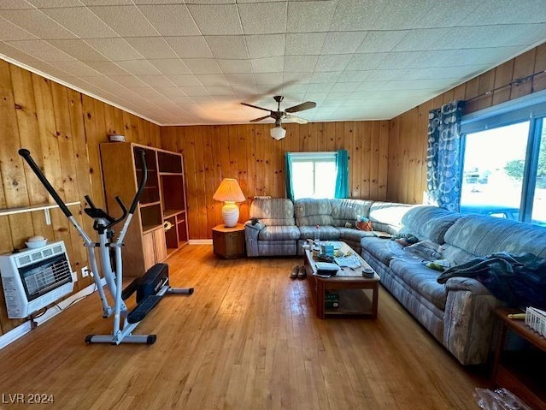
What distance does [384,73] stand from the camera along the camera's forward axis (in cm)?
254

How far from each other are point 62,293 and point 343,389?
2661 millimetres

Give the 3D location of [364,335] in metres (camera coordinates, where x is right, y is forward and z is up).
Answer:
(0.79, 2.06, -1.13)

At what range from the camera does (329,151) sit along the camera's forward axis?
4.70 m

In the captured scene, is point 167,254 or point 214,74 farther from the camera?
point 167,254

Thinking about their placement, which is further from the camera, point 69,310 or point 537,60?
point 69,310

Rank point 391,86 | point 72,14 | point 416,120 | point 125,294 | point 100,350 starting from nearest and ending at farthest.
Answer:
point 72,14 < point 100,350 < point 125,294 < point 391,86 < point 416,120

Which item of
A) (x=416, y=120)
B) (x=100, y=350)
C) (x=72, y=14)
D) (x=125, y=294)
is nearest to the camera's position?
(x=72, y=14)

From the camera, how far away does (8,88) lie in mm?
2085

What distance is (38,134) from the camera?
234cm

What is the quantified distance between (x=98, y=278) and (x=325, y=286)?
2.00m

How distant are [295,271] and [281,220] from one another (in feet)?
4.54

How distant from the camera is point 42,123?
2.39m

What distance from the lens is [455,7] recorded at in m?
1.54

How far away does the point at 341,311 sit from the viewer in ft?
7.64

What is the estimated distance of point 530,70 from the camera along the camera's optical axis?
2113mm

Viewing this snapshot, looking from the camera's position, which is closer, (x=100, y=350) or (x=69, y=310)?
(x=100, y=350)

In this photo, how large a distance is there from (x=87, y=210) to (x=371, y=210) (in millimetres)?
3952

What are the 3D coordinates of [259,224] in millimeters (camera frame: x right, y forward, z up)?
(-231, 4039, -335)

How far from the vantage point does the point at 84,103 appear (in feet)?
9.54

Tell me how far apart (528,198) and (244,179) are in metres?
3.97

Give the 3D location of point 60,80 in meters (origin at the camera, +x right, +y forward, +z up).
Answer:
(-2.28, 2.54, 1.34)

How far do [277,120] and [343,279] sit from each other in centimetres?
207
